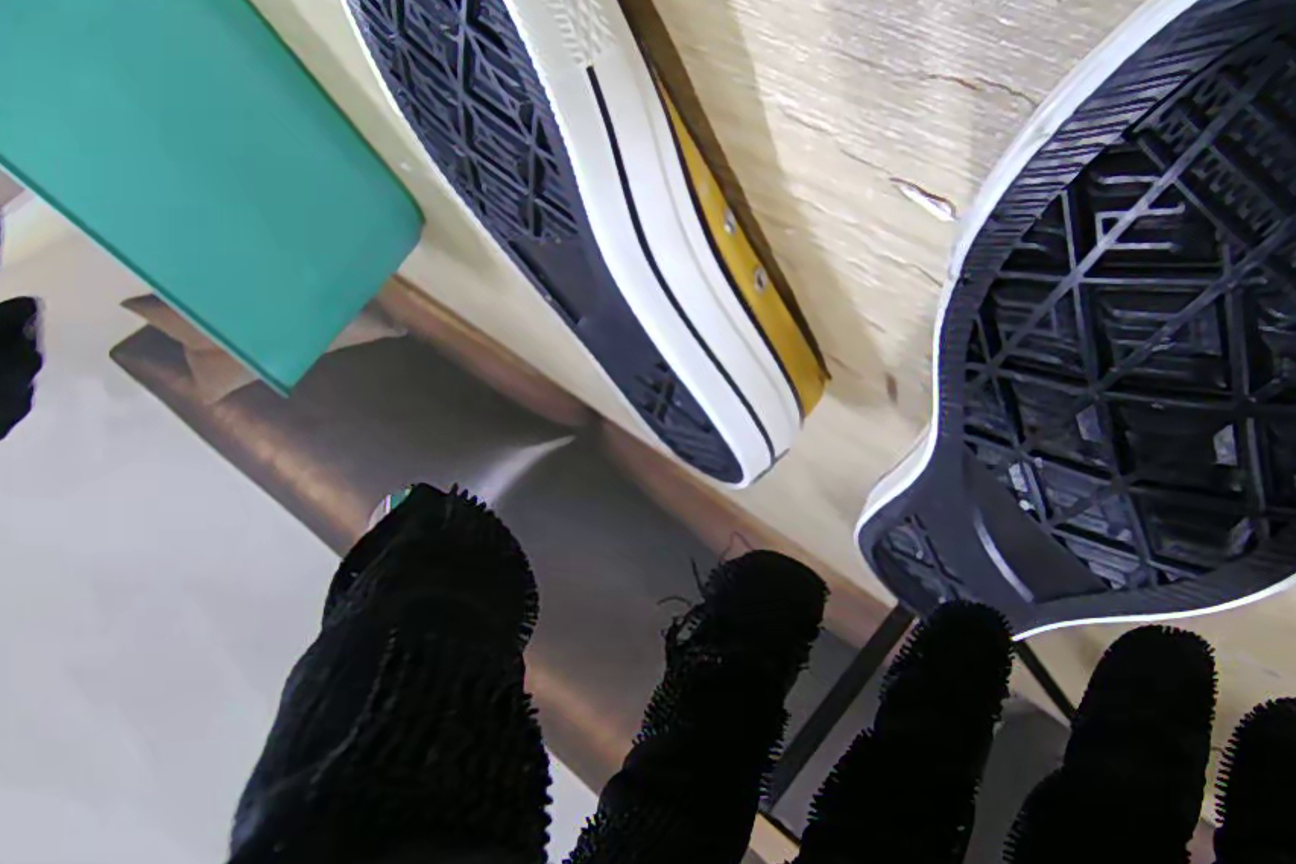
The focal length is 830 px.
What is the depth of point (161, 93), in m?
0.408
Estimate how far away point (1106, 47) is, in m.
0.112
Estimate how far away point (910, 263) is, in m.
0.240
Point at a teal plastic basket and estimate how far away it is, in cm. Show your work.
Pixel: (91, 52)
Endpoints: (70, 217), (248, 4)
Apparent size = sqrt((248 - 70)^2 + (217 - 4)^2) = 278 px
Actual size ≈ 14.0 cm
Depth = focal length * actual size / apparent size = 830 * 14.0 / 278 = 41.8 cm
